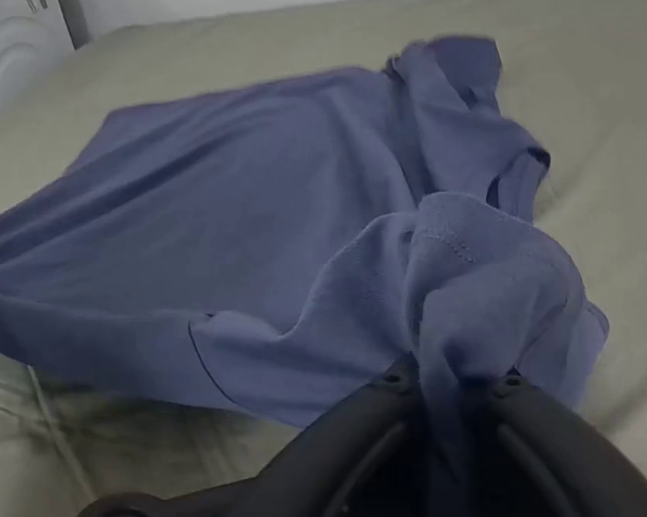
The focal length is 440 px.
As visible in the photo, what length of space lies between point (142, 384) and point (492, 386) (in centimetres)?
20.2

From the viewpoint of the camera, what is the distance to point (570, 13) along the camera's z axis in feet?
1.985

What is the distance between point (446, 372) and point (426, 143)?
0.989ft

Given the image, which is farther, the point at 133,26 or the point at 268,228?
the point at 133,26

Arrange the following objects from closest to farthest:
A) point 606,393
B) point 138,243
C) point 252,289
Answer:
point 606,393 < point 252,289 < point 138,243

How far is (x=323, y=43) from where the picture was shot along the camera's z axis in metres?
0.691

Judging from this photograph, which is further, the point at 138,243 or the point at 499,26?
the point at 499,26

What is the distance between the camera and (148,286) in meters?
0.365

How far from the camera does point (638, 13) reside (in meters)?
0.560

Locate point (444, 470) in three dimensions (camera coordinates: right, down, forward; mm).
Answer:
(25, 51, 96)

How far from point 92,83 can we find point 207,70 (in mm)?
332

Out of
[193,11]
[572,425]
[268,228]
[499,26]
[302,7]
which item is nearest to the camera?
[572,425]

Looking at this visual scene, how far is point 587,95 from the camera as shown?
405 mm

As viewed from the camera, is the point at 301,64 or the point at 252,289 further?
the point at 301,64

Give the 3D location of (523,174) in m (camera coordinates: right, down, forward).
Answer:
(0.160, -0.066, 0.325)

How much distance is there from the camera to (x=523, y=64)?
49.1 cm

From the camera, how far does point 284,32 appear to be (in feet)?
2.589

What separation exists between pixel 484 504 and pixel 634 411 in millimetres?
172

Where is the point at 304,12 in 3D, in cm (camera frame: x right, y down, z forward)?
(-6.8, -54.2, 89.5)

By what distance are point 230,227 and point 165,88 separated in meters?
0.441

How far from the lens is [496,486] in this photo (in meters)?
0.083

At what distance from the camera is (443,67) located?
431 millimetres

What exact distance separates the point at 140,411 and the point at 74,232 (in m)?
0.245
